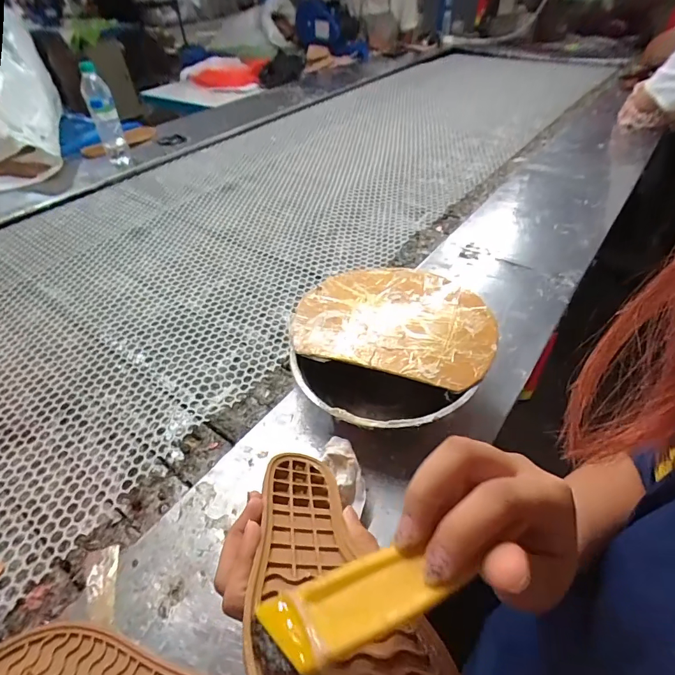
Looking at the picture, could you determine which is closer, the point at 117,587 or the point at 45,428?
the point at 117,587

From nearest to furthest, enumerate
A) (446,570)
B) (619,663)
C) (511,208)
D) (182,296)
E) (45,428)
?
(446,570) → (619,663) → (45,428) → (182,296) → (511,208)

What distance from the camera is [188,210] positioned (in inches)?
36.30

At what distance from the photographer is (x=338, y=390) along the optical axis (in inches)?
19.37

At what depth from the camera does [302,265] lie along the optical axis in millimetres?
748

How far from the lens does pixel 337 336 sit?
49.1cm

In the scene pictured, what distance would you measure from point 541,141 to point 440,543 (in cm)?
128.5

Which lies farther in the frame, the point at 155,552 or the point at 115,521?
the point at 115,521

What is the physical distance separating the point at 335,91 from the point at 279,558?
1.479 m

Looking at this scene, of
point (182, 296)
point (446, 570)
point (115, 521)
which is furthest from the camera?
point (182, 296)

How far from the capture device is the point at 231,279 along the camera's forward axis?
2.399 ft

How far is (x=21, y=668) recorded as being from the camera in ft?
1.055

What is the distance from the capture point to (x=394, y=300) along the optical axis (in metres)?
0.536

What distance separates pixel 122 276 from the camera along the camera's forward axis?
29.51 inches

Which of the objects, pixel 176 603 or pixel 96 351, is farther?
pixel 96 351

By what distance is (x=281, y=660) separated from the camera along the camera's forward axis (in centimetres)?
16.5

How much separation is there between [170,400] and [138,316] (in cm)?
20.2

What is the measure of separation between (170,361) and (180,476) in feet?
0.608

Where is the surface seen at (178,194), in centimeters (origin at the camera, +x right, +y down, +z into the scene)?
(-37.5, -33.8, 97.8)

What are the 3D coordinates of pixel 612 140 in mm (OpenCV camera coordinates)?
(739, -528, 1108)

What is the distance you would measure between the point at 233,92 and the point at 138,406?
53.54 inches

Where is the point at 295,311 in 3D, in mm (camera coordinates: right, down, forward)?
(-53, -33, 520)

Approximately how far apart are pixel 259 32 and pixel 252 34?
0.163 feet
